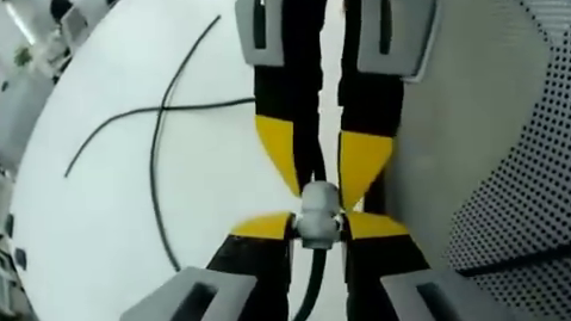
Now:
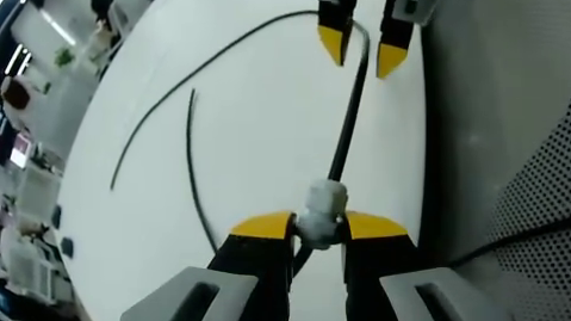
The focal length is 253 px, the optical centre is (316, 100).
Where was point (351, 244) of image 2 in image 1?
on the gripper
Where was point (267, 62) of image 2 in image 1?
[217, 81]
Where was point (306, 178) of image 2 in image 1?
[253, 199]
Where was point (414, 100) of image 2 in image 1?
hidden
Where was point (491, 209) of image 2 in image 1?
[438, 230]
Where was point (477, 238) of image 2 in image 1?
hidden
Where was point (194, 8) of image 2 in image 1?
[151, 20]
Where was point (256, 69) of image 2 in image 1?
[207, 88]
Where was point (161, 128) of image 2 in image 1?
[113, 142]
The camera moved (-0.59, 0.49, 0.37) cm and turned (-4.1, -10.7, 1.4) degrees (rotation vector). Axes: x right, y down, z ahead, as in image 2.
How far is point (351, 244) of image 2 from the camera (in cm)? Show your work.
In image 1: it moves with the camera, so can't triangulate
Depth by eye ≈ 8.3 cm
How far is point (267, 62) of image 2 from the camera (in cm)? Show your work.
In image 1: (217, 81)
Lens distortion: small
Without the rotation = (217, 81) rotated by (4.1, 10.7, -1.4) degrees = (267, 66)
Shift in y = 66 - 62 = 4 px, too small to triangulate
Depth by eye ≈ 35.7 cm
